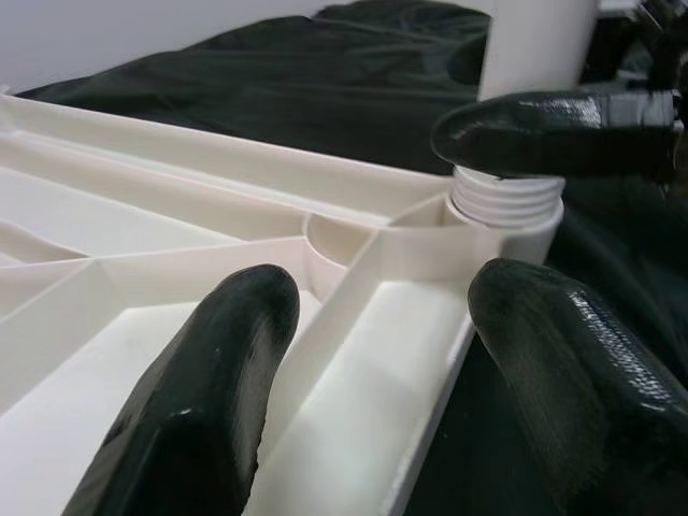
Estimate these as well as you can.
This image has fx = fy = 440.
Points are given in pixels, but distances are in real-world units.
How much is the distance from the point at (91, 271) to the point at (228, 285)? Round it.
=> 14 cm
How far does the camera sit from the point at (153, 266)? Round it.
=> 19 cm
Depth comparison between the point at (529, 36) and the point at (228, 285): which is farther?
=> the point at (529, 36)
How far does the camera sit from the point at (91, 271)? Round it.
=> 19 cm
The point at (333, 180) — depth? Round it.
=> 22 cm
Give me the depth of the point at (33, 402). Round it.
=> 16 cm
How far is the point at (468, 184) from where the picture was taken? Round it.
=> 18 cm
